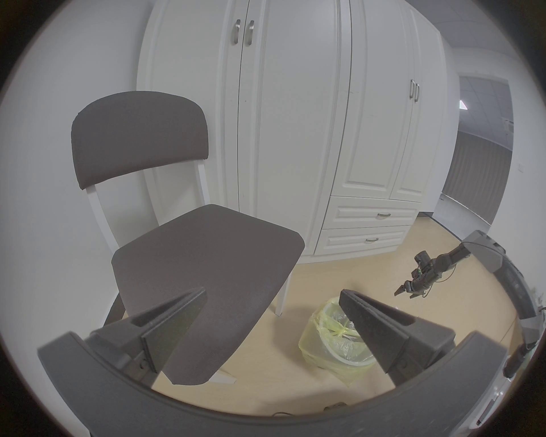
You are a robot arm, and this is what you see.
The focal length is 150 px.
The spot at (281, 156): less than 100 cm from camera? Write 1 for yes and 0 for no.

1

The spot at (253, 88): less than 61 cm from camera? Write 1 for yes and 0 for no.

1

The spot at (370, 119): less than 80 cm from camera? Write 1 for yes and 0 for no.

1

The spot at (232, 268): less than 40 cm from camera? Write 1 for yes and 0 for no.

1

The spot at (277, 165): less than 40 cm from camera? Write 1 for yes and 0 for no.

0

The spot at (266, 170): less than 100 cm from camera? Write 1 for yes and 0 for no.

1

